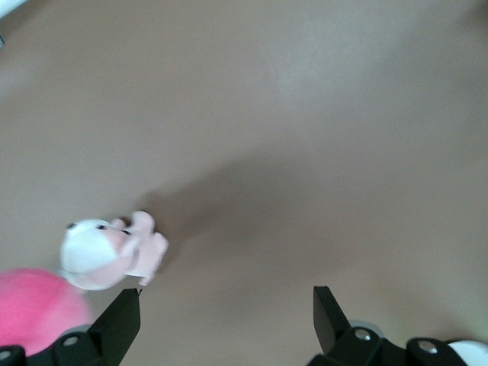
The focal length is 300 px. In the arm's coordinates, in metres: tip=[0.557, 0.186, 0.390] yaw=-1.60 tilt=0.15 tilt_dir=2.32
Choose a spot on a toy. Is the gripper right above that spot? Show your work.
Toy: at (102, 252)
Spot straight below the gripper: (260, 170)
Error right in the image ≈ -0.230 m
Error up in the image ≈ -0.099 m
Image right, in the arm's axes = (cos(yaw), sin(yaw)) = (cos(-1.60), sin(-1.60)) = (-0.029, -1.000)
Image up, in the arm's axes = (-sin(yaw), cos(yaw)) = (1.000, -0.029)
Move = error right · image right + error up · image up = -0.230 · (-0.029, -1.000) + (-0.099) · (1.000, -0.029) = (-0.092, 0.233) m
Target = tip + move = (0.557, 0.186) + (-0.092, 0.233) = (0.465, 0.419) m
Length of the move = √((-0.092)² + 0.233²) = 0.251 m
Lined up (within 0.02 m)? 0.251 ≥ 0.02, so no
